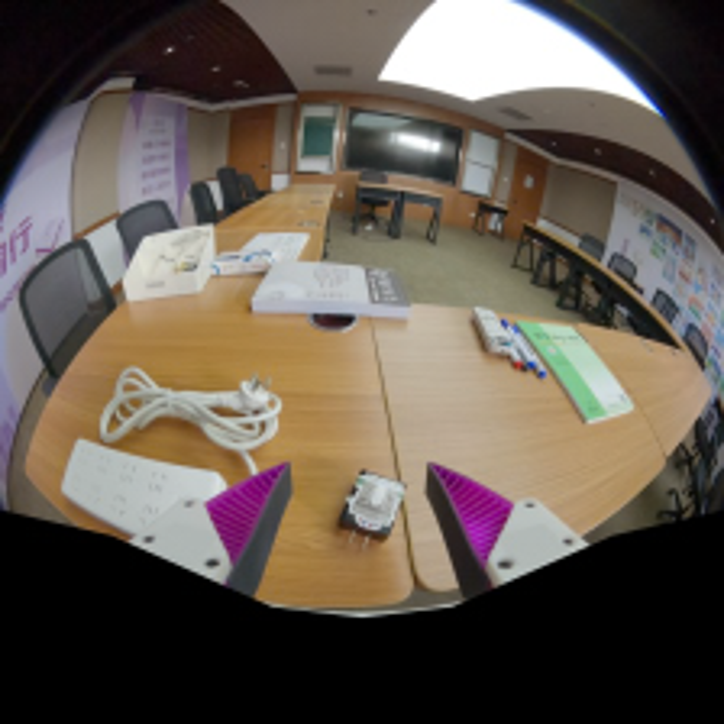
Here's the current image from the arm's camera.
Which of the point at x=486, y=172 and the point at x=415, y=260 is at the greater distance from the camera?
point at x=486, y=172

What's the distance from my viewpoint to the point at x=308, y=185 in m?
2.51

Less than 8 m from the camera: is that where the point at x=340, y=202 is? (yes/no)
Yes

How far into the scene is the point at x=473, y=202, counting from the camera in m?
4.81

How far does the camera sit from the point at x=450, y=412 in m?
0.34

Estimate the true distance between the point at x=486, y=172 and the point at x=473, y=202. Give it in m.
0.76

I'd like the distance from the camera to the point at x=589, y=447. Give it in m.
0.30

